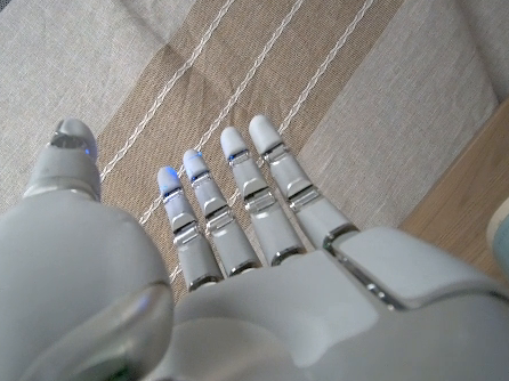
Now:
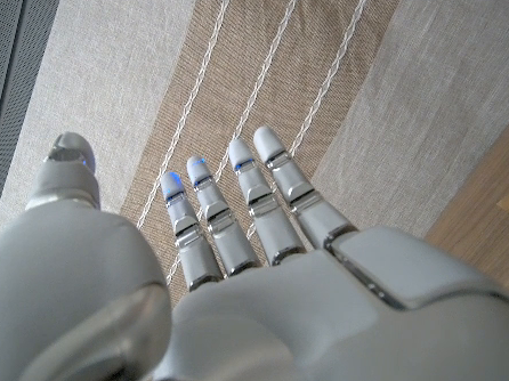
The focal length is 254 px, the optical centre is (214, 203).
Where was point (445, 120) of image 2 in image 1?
hidden
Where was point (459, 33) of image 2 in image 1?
[346, 180]
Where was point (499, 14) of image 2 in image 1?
[372, 175]
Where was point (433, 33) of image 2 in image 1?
[328, 173]
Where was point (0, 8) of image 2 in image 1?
out of view
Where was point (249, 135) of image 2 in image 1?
hidden
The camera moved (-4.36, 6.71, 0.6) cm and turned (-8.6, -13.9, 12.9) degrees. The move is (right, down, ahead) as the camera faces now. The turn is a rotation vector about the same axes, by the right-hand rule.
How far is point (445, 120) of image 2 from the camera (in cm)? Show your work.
Match in image 1: hidden, so can't triangulate
Depth by eye: about 42.0 cm
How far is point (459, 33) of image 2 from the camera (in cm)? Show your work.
Match in image 1: (346, 180)
Lens distortion: small, but non-square pixels can throw off triangulation
Depth by eye: about 39.8 cm
